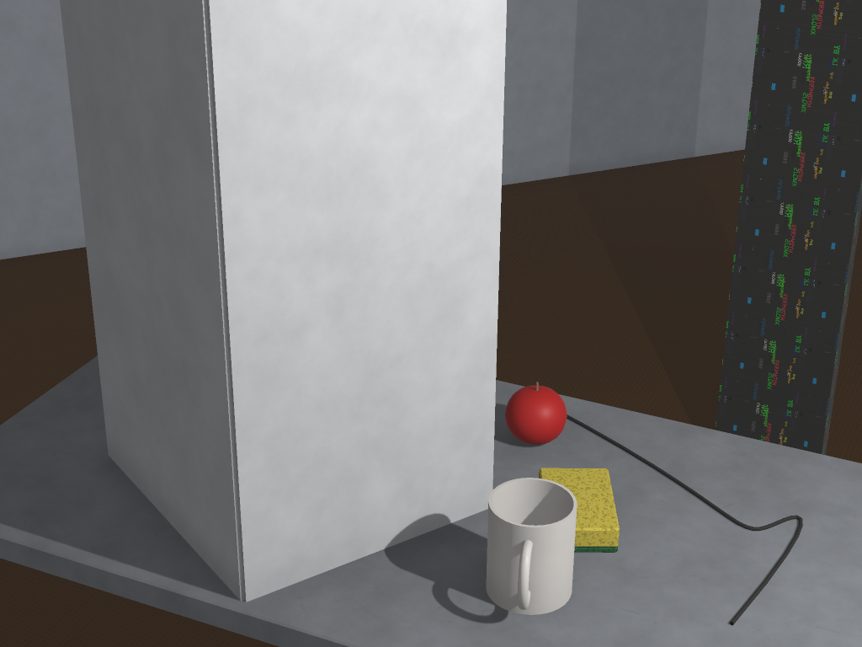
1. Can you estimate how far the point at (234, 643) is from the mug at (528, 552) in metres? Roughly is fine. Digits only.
1.4
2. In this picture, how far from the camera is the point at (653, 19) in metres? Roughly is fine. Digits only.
4.6
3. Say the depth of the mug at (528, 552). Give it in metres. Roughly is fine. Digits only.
1.4
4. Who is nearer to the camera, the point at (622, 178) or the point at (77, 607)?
point at (77, 607)
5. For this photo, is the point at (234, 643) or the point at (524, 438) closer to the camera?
point at (524, 438)
